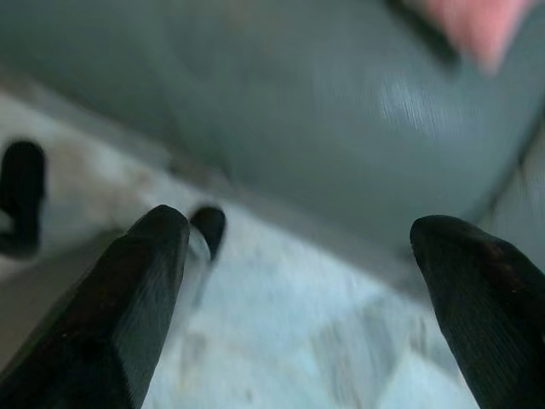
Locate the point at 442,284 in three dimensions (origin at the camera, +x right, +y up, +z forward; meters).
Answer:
(0.042, -0.021, 0.086)

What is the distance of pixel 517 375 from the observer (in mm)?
62

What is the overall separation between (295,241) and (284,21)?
474 millimetres

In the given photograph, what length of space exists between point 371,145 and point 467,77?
0.194ft

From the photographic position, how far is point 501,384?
0.215 ft

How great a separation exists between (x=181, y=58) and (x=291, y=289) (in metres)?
0.532

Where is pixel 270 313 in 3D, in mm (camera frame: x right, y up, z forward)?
(-7, -213, 658)

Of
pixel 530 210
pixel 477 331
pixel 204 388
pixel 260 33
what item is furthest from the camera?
pixel 204 388

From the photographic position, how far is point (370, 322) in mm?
674

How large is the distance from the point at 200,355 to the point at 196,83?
1.893 ft

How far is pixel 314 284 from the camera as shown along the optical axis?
0.655 m

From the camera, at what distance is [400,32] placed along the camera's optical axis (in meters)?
0.175

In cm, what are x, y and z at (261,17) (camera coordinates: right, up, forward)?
(-0.7, 9.2, 17.4)

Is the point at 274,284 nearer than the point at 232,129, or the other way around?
the point at 232,129

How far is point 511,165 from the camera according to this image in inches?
8.13

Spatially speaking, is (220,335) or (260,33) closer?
(260,33)

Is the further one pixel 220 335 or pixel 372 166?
pixel 220 335

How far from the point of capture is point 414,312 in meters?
0.660

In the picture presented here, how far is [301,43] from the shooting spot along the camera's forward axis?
17.8cm

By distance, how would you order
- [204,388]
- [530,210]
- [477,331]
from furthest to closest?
[204,388] → [530,210] → [477,331]

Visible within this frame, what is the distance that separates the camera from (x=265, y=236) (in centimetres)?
61.7

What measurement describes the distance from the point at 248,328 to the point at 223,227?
199mm
